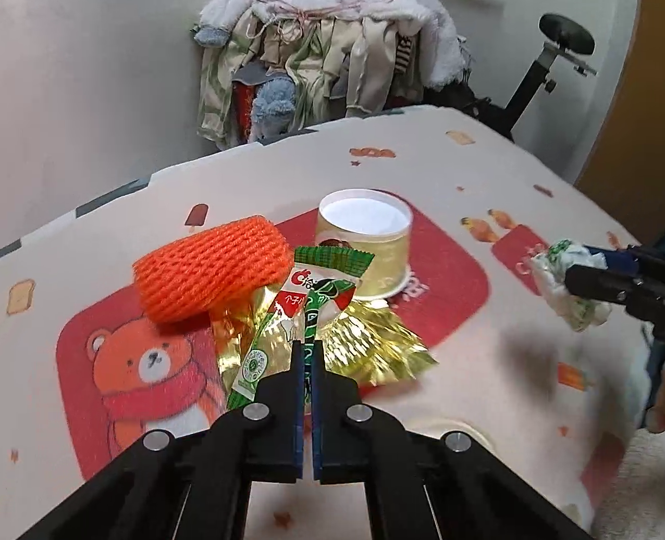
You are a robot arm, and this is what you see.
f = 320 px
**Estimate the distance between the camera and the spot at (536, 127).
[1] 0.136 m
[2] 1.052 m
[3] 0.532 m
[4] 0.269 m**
2

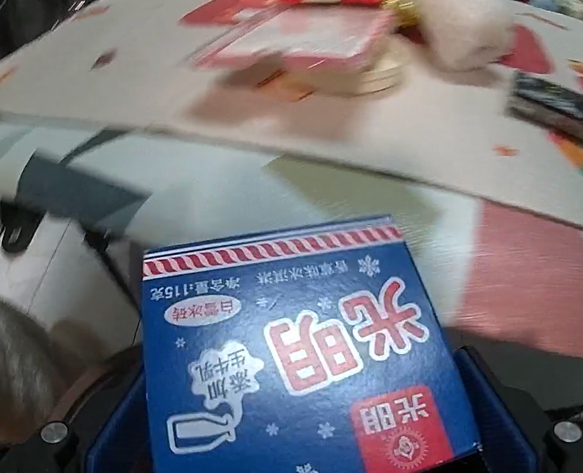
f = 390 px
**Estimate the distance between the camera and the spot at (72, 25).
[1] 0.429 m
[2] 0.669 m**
1

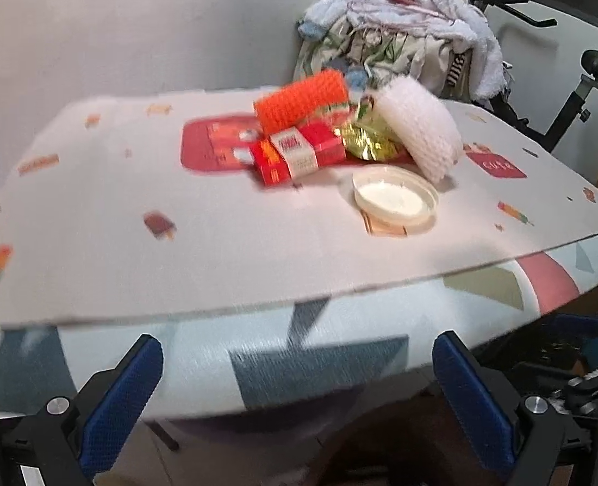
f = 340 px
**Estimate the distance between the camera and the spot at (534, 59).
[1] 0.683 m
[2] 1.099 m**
2

